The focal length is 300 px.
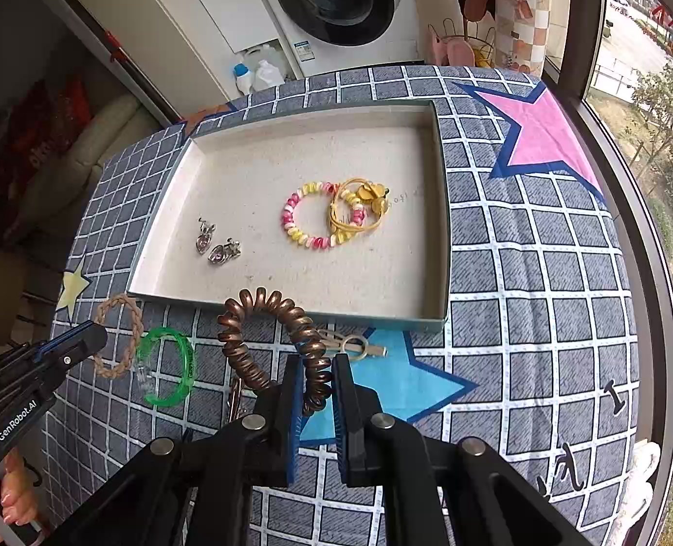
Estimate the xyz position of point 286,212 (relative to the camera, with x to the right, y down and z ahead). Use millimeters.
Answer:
(-43, -53, 256)

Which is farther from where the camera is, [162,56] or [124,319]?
[162,56]

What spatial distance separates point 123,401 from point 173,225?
20.7cm

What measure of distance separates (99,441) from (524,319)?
1.471 feet

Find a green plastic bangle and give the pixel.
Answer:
(167, 366)

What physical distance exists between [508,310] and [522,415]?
0.08m

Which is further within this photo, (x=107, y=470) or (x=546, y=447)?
(x=107, y=470)

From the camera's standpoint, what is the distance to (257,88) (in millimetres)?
1093

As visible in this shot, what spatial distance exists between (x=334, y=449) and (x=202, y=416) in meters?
0.12

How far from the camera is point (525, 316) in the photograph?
0.18 meters

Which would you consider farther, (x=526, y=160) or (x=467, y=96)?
(x=467, y=96)

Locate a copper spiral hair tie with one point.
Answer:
(245, 337)

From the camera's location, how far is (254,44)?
1.04m

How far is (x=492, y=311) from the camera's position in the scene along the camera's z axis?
193 mm

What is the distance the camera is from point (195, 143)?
0.32 metres

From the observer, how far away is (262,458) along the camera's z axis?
0.204ft

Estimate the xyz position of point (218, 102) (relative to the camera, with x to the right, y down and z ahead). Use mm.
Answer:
(-477, -724, 1035)

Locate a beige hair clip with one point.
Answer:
[354,346]

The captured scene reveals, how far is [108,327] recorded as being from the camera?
0.28 m

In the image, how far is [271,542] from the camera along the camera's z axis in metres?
0.16
